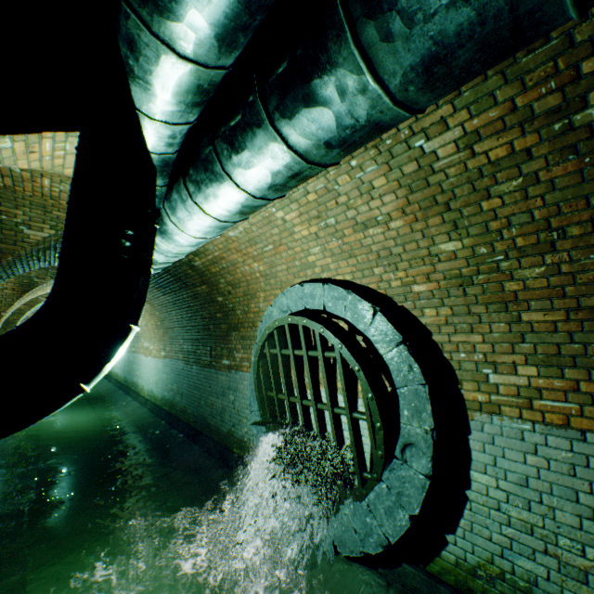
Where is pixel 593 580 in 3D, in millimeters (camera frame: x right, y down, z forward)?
(2159, 2064, 2162)

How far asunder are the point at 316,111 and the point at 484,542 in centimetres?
371

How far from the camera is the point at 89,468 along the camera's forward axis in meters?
6.88

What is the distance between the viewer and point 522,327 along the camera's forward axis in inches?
102

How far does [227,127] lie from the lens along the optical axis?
161 centimetres

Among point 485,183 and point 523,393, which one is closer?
point 485,183

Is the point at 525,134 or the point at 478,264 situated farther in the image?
the point at 478,264

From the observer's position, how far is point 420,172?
2.58 meters

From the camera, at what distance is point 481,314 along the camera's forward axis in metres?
2.82

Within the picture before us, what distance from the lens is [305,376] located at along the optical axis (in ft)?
15.6

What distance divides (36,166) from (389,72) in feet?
10.6

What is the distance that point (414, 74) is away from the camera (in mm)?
1023

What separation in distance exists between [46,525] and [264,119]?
22.2ft

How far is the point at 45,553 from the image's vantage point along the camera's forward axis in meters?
4.11

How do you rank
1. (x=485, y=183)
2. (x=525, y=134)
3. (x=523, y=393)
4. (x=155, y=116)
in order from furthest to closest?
1. (x=523, y=393)
2. (x=485, y=183)
3. (x=525, y=134)
4. (x=155, y=116)

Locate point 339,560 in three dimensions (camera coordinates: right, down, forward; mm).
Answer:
(504, 3139, 3543)

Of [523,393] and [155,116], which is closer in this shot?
[155,116]

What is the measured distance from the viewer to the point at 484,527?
2.71m

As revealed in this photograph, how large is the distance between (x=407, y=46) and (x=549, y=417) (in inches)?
114

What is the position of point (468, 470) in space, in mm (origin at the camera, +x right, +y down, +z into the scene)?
(1649, 1666, 2859)

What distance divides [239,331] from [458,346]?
14.7 feet

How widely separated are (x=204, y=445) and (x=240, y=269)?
4.54 meters

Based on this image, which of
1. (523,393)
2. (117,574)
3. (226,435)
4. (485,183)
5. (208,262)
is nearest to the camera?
(485,183)
